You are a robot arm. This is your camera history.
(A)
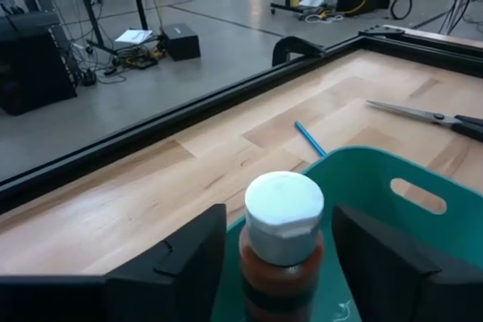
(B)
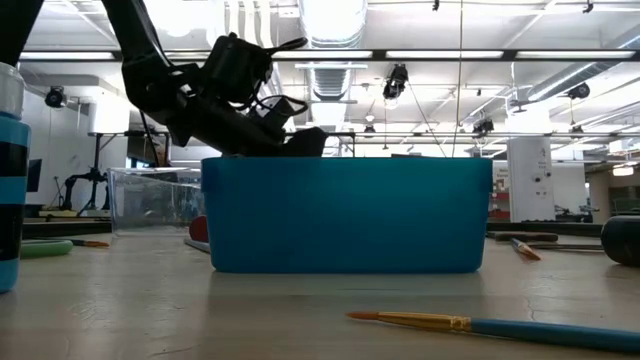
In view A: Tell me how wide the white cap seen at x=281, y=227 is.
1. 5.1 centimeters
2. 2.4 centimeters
2
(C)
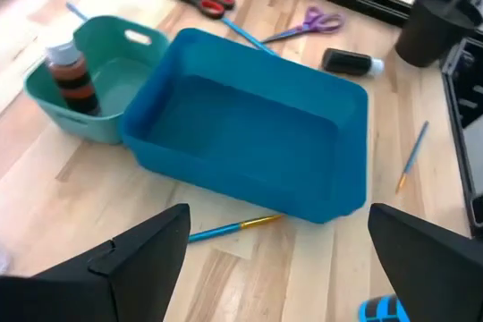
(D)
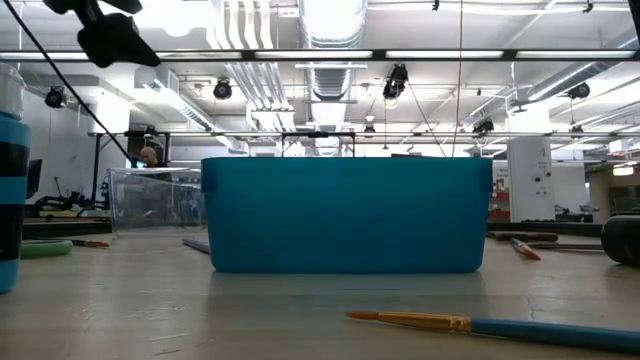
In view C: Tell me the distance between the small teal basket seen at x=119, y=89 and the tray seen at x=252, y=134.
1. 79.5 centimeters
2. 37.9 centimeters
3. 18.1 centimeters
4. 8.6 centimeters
3
